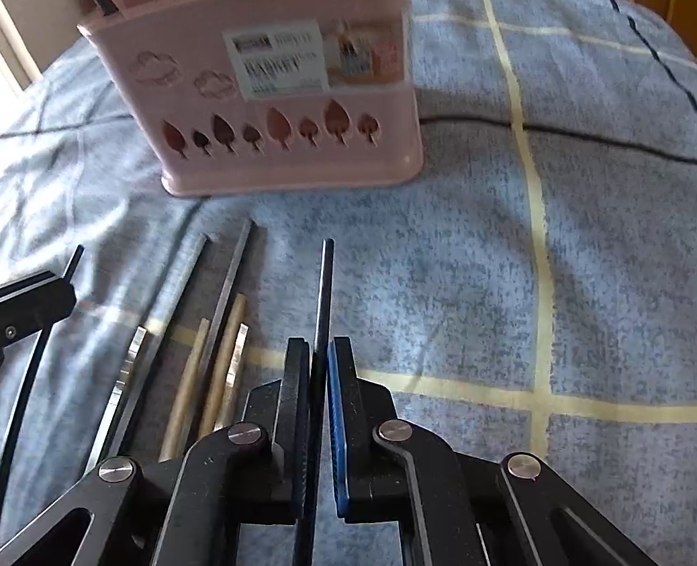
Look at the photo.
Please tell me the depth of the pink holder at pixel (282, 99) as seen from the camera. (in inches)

6.5

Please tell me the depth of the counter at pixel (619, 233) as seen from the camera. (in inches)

6.5

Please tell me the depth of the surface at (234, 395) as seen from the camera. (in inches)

5.9

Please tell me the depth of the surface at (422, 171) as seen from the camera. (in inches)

7.8

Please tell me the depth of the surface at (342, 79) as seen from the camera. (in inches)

6.1

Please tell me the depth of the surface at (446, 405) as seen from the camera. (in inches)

5.5

